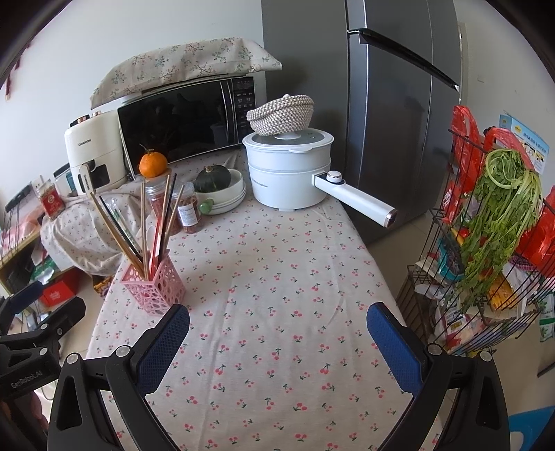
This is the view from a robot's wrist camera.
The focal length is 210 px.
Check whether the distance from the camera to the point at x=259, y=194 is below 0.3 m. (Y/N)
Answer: N
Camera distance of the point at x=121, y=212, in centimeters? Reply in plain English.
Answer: Along the camera's viewing axis, the point at x=121, y=212 is 57.8 cm out.
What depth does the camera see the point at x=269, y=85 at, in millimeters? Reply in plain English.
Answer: From the viewpoint of this photo, the point at x=269, y=85 is 790 mm away.
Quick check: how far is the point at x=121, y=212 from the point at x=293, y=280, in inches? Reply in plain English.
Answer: The 3D distance between the point at x=121, y=212 and the point at x=293, y=280 comes to 24.4 in.
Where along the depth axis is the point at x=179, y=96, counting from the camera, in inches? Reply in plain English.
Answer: Seen from the camera, the point at x=179, y=96 lies at a depth of 18.7 in.
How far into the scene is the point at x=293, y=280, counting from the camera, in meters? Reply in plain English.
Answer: The point at x=293, y=280 is at a depth of 0.392 m.
